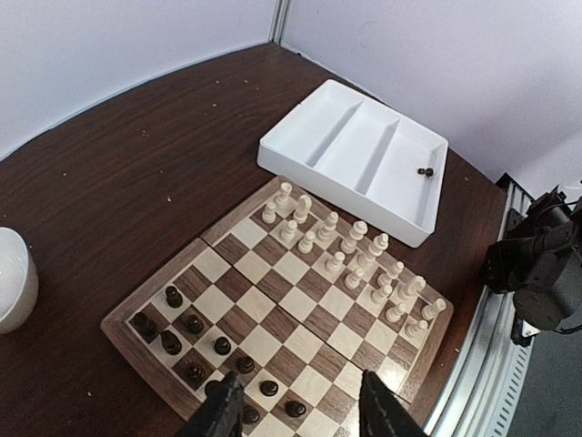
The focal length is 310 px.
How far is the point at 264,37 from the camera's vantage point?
28.82 inches

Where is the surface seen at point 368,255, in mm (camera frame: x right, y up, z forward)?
(79, -31, 339)

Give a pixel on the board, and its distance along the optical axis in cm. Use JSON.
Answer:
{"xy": [293, 302], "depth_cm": 30.5}

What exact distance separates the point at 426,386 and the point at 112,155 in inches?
20.63

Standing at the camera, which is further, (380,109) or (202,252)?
(380,109)

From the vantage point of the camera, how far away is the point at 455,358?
1.081 ft

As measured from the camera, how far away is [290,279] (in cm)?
31.9

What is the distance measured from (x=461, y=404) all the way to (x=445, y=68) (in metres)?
0.641

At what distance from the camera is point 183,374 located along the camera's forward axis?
240mm

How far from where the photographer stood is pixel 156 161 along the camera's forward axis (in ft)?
1.321

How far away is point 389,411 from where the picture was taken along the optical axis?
0.218ft

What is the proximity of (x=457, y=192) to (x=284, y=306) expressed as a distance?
16.07 inches

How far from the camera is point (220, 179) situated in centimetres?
40.8

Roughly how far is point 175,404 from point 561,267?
1.185ft

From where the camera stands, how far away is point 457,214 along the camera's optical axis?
1.584ft

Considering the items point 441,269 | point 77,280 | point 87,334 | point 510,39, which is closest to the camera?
point 87,334

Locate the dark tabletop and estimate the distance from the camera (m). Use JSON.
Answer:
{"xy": [136, 155], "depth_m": 0.401}

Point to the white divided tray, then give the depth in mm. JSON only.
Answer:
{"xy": [300, 146], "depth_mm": 479}

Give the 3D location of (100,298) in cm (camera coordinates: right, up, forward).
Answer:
(-21.6, -7.7, 27.9)

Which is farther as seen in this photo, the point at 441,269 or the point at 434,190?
the point at 434,190
